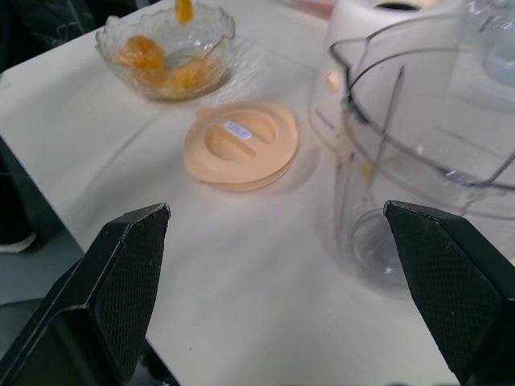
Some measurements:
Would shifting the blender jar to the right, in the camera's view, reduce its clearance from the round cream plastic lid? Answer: no
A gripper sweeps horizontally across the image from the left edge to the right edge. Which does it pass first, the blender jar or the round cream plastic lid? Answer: the round cream plastic lid
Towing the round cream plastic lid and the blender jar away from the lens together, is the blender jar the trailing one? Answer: yes
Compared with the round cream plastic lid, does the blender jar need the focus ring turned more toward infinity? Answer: no
